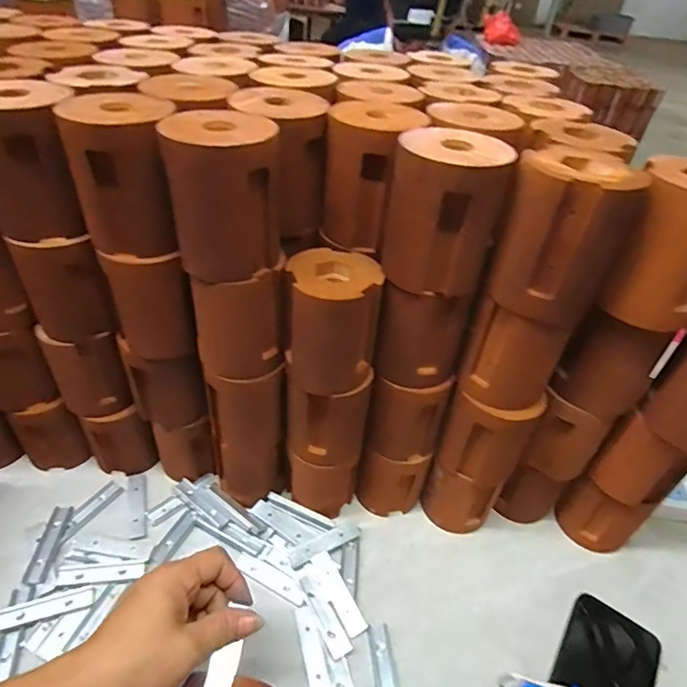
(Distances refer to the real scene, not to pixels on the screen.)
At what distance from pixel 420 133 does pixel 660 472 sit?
36.5cm

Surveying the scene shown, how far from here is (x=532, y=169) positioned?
31.0 centimetres

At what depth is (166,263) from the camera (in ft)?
1.222

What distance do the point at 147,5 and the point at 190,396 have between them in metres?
0.742

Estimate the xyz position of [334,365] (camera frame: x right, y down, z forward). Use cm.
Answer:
(-0.7, 1.8, 39.8)

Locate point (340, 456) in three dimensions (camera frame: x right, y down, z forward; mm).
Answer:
(-3, 110, 464)

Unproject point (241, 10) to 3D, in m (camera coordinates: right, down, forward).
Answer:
(-0.288, -0.943, 1.356)

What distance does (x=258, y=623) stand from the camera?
14.06 inches

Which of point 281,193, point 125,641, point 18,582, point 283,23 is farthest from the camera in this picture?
point 283,23

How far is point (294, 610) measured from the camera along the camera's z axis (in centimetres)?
45.7

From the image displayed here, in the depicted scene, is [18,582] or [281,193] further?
[18,582]

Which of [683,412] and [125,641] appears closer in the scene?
[125,641]

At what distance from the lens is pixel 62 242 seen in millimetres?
376

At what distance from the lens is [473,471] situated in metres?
0.466

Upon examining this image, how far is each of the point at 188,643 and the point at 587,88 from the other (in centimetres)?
280.6

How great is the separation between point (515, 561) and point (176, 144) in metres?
0.506

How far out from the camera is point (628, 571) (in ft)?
1.705

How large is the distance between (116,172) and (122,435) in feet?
0.972

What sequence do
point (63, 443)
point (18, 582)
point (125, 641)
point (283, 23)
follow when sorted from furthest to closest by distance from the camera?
point (283, 23) > point (63, 443) > point (18, 582) > point (125, 641)

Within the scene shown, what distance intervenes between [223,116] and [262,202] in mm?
67

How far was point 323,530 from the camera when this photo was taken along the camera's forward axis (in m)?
0.511

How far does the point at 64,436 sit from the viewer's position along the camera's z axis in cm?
52.9

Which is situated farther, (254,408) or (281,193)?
(254,408)
